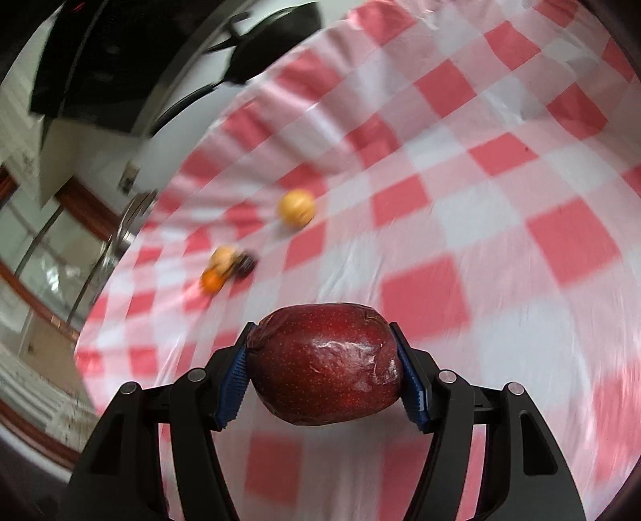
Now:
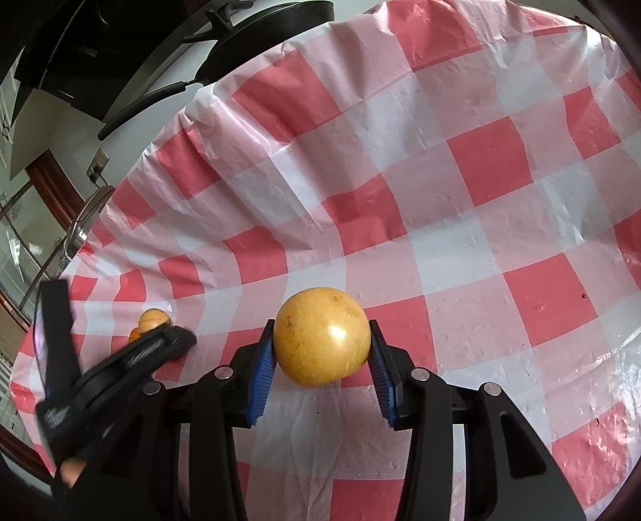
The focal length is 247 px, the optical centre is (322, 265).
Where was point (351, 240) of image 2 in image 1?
[368, 159]
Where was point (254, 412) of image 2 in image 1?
on the gripper
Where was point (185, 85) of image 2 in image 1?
[213, 87]
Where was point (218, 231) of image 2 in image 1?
[274, 172]
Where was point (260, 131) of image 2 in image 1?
[296, 98]
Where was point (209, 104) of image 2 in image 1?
[259, 87]
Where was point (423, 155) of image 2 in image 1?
[400, 95]
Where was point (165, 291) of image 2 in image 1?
[229, 237]
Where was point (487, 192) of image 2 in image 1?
[447, 108]
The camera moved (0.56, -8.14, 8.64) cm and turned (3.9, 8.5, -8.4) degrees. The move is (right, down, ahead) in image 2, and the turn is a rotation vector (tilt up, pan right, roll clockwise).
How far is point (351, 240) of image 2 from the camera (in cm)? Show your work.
Match in image 1: (368, 159)
Lens distortion: too large to triangulate
Depth ≈ 20.6 cm
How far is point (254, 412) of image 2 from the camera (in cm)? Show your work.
Match in image 1: it moves with the camera, so can't triangulate
Depth ≈ 6.6 cm
